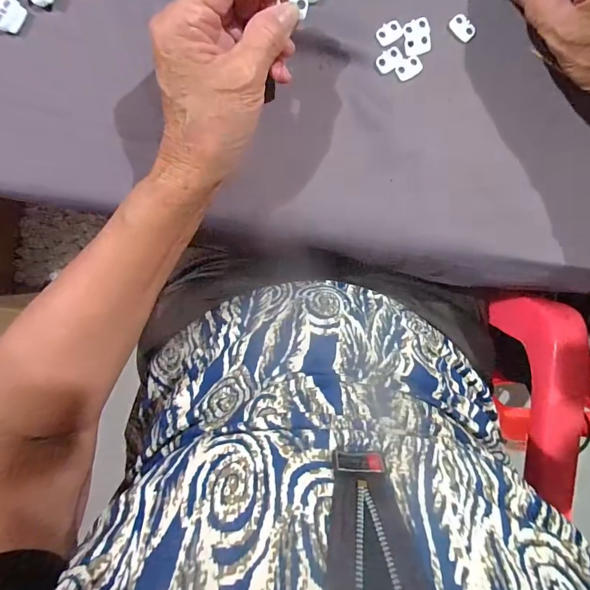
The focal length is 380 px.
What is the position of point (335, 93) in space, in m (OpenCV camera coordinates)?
(0.029, -0.144, 0.256)

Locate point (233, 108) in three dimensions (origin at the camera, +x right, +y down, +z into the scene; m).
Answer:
(-0.033, -0.102, 0.200)

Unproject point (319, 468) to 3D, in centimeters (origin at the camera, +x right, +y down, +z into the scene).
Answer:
(1.3, 8.8, 20.5)

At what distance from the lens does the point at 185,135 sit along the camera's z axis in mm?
206

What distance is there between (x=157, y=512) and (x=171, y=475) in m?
0.02

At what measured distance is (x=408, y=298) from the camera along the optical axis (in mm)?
368

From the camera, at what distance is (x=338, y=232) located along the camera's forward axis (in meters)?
0.28

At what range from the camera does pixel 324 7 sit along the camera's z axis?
245mm

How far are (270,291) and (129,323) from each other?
0.12 metres

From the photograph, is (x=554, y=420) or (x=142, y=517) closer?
(x=142, y=517)

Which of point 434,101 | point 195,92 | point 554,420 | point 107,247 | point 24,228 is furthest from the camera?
point 24,228

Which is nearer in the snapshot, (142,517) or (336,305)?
(142,517)

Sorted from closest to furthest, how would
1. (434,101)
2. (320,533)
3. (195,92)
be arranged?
(320,533) → (195,92) → (434,101)

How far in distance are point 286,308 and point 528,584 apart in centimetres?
21.0

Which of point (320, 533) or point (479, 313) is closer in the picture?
point (320, 533)

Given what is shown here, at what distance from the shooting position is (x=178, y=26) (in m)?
0.19

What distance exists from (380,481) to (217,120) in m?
0.21

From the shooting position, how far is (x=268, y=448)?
21.3 cm

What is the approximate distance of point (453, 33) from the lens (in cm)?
24.6

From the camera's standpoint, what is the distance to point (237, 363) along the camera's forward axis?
0.961 ft

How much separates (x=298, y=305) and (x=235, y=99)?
16.2 centimetres

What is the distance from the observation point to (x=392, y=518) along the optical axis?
18.7cm

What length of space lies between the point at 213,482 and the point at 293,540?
0.05 meters
